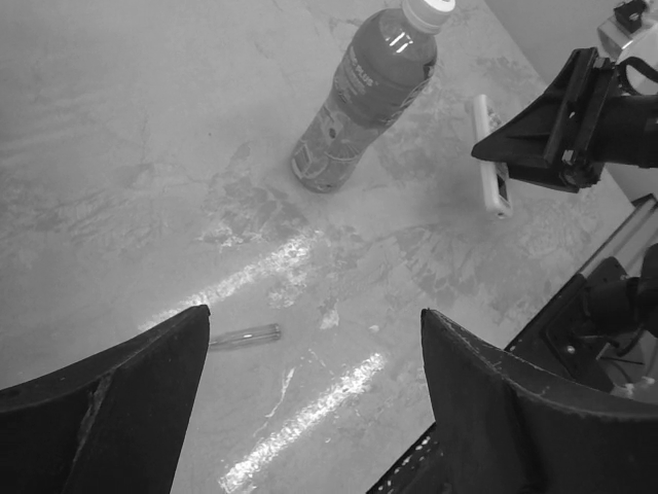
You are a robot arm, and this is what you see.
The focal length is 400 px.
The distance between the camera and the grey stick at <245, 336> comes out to 0.348 m.
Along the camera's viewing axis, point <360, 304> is 0.401 m out.
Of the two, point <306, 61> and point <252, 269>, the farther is point <306, 61>.
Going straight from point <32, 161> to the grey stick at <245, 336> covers 0.229 m.
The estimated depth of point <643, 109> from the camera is 0.313 m.
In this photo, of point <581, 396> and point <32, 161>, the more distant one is point <32, 161>.
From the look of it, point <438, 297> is 0.439 m from the camera.
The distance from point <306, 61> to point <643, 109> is 0.343 m.
